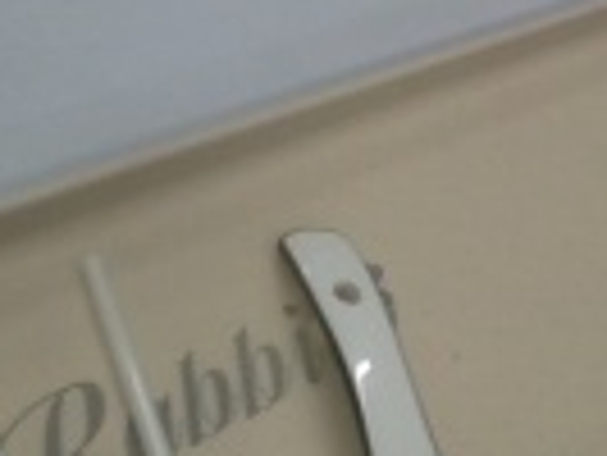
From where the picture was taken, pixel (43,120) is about 21.5 cm away.
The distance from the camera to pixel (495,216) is 24.9 cm.
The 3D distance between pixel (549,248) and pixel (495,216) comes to 1.6 cm.
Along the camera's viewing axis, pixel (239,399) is 20.0 cm out.
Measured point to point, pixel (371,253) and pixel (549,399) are 5.0 cm apart.
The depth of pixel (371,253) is 22.9 cm.
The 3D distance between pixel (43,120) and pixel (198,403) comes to 7.2 cm.
